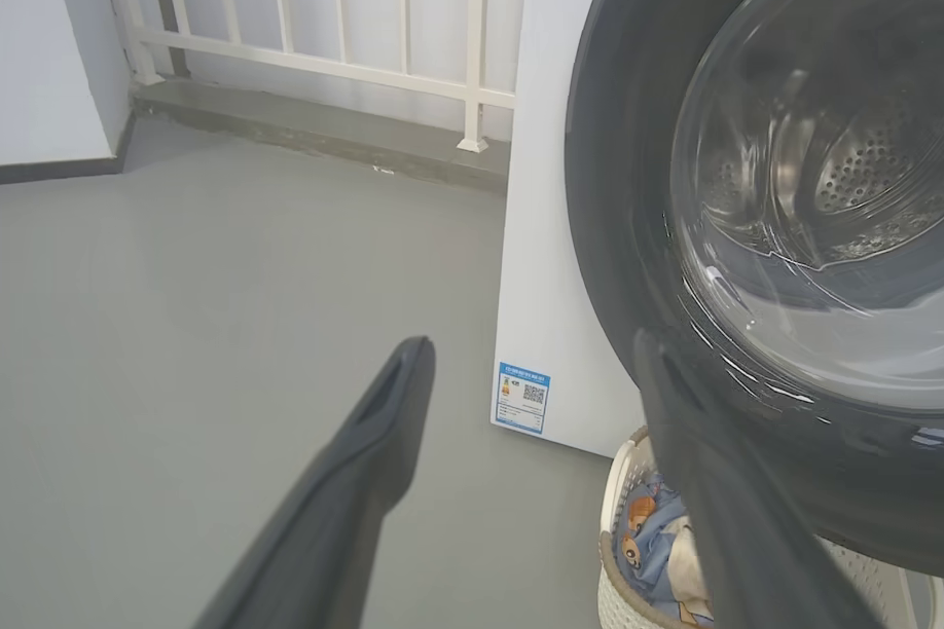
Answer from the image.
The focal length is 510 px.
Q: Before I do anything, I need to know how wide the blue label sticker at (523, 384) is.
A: 6.6 centimetres
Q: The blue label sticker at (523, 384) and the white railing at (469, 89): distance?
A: 85.2 centimetres
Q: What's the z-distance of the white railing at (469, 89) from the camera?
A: 125.7 centimetres
